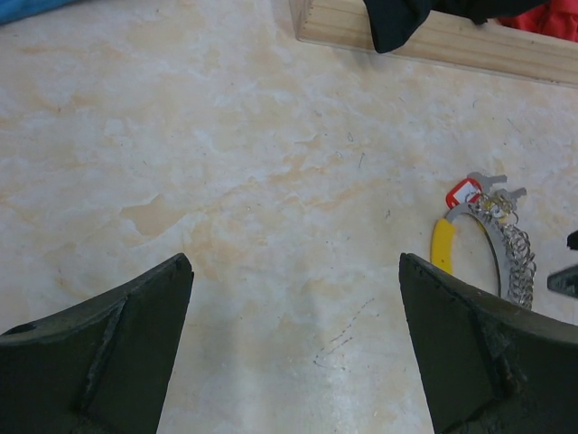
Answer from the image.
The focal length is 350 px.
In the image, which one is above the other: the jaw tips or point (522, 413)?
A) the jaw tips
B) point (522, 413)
A

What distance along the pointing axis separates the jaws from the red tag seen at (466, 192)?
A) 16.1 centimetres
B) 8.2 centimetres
A

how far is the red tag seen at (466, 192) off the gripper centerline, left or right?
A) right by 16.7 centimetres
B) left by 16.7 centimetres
A

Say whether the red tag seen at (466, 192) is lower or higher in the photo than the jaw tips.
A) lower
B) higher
B

